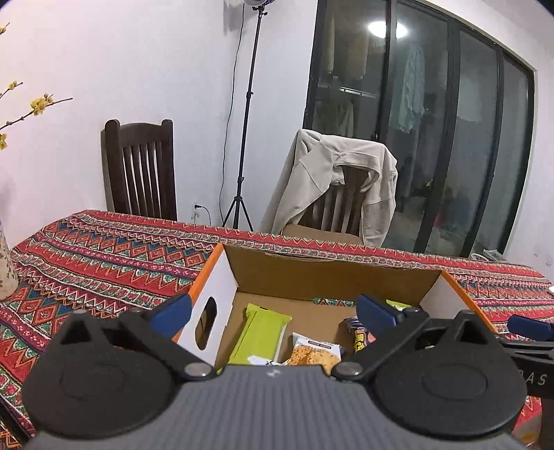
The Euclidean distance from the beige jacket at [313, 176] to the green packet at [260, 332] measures 0.96 m.
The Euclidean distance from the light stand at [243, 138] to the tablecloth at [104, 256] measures 1.37 m.
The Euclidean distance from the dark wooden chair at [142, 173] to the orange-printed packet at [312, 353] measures 0.80 m.
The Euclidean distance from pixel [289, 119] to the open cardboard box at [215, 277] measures 1.58 m.
